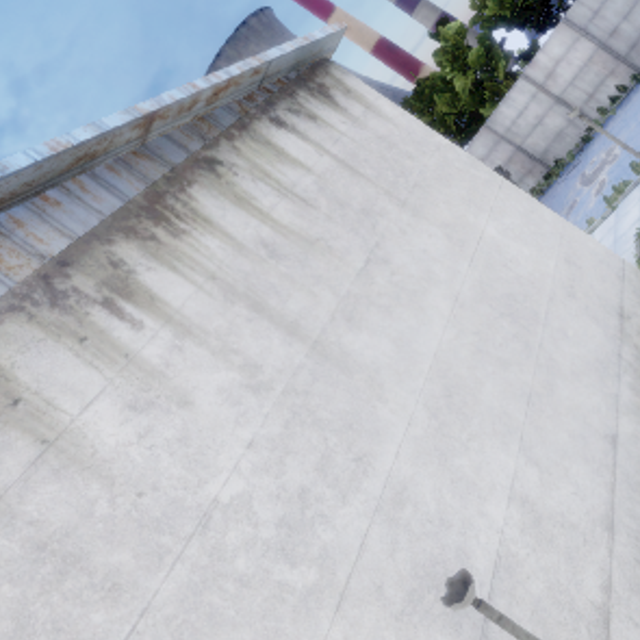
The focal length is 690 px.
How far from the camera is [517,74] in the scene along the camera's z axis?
28811mm

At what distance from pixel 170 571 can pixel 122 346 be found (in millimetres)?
2095

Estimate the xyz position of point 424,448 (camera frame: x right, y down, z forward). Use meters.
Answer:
(1.15, 1.30, 7.86)

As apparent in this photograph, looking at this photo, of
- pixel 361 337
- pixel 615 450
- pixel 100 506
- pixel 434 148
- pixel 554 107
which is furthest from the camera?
pixel 554 107

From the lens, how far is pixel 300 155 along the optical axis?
397 inches

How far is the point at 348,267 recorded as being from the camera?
906 centimetres

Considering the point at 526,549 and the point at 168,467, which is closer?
the point at 168,467

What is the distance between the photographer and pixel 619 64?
25.2 metres

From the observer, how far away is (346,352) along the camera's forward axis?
322 inches

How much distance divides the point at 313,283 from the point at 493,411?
2.67 m

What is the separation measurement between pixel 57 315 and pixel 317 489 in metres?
2.97

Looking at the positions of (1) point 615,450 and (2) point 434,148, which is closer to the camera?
(1) point 615,450

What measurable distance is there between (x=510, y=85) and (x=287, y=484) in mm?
26402

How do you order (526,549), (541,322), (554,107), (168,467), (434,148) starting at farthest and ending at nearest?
(554,107) → (434,148) → (541,322) → (526,549) → (168,467)

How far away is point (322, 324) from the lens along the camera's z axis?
8.27 m

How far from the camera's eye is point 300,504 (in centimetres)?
684

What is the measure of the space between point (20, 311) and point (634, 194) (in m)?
16.4

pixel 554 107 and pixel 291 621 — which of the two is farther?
pixel 554 107

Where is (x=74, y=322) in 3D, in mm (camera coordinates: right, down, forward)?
(-2328, -47, 6902)

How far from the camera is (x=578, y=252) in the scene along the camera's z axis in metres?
11.9

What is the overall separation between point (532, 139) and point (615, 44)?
515 cm

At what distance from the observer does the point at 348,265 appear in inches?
358

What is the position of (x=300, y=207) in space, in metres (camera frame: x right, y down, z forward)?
(-0.26, -1.59, 9.37)
